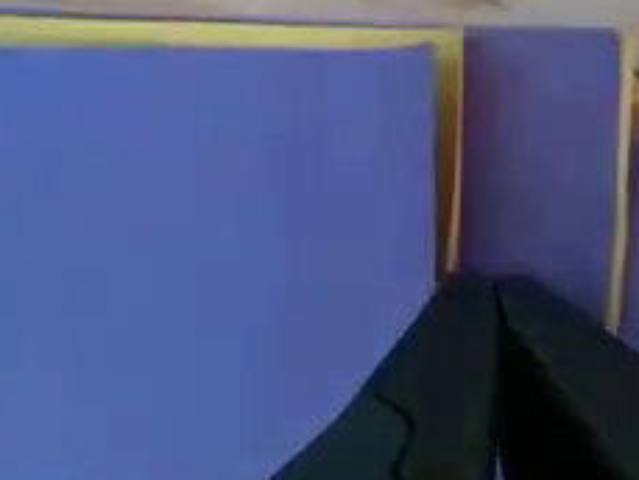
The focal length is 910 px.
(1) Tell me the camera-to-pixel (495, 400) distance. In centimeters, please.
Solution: 8
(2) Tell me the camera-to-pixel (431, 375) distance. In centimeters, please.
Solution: 8
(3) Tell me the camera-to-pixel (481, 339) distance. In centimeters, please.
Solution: 8
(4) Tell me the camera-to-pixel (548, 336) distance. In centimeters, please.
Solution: 8
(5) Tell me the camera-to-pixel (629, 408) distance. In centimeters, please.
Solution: 7
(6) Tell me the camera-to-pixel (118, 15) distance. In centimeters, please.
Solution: 15
